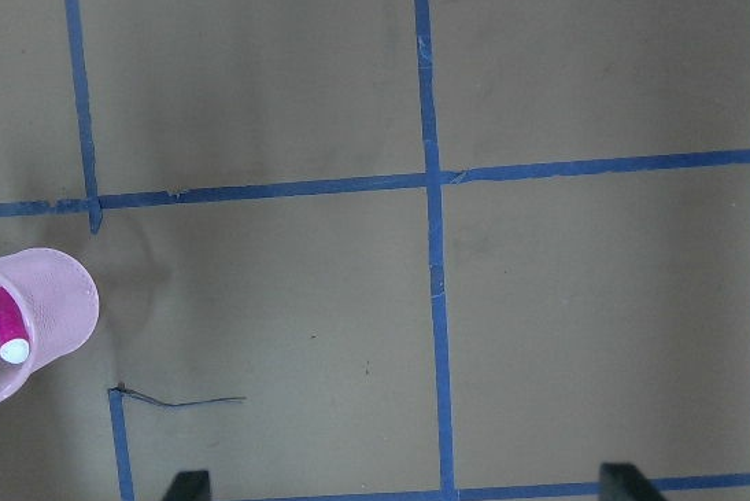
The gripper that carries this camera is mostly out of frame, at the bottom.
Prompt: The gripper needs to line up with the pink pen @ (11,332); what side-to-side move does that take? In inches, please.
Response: 8.4 in left

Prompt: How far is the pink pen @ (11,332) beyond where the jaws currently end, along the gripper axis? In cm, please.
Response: 21.2 cm

